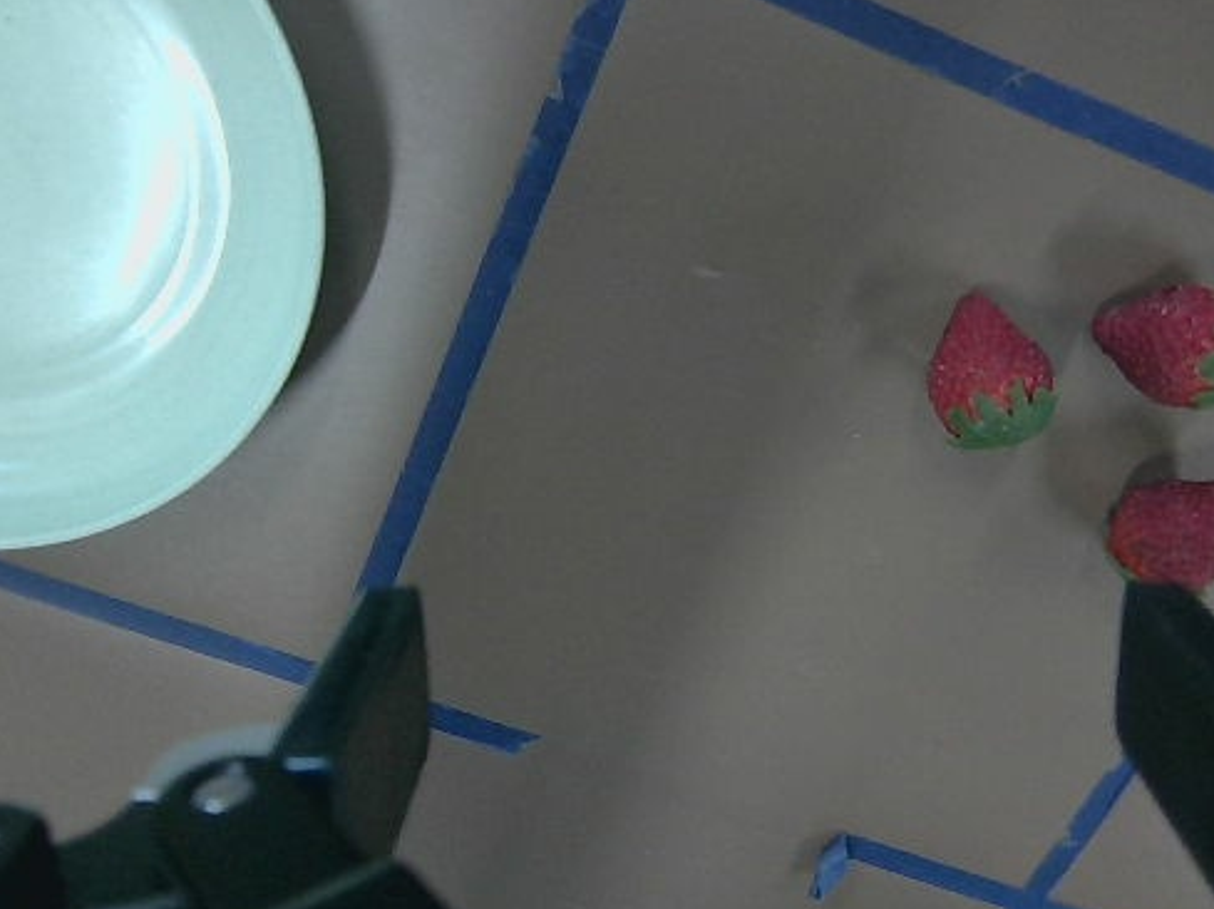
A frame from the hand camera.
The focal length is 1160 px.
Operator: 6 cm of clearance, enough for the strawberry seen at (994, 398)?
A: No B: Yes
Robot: B: Yes
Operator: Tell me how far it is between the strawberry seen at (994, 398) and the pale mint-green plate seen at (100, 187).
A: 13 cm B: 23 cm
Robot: B: 23 cm
